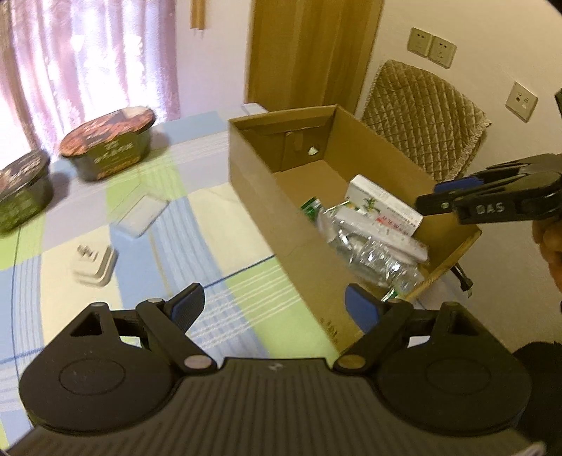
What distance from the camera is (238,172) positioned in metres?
0.40

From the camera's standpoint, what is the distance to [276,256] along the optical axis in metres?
0.37

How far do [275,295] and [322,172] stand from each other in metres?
0.28

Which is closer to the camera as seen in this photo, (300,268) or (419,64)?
(300,268)

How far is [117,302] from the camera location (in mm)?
291

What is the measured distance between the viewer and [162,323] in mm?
78

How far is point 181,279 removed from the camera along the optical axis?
1.079 ft

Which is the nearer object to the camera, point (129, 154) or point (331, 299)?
point (331, 299)

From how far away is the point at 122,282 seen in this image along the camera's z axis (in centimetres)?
31.1

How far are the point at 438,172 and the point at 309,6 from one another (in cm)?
61.1

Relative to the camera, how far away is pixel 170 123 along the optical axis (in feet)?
1.90

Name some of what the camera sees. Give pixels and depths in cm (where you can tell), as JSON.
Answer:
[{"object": "clear plastic case", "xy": [142, 216]}, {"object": "open cardboard box", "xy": [261, 196], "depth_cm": 33.4}, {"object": "white medicine box", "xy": [382, 207], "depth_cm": 36.9}, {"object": "white plug adapter", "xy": [94, 261], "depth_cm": 29.3}]

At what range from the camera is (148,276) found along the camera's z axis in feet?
1.06

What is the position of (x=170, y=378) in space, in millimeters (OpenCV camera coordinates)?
(-25, 37, 51)

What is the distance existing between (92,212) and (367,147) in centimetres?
49.0

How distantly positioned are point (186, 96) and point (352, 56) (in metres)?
0.82

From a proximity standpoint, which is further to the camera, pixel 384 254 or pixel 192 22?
pixel 192 22

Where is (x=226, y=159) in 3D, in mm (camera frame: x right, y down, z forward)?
(-98, -127, 503)
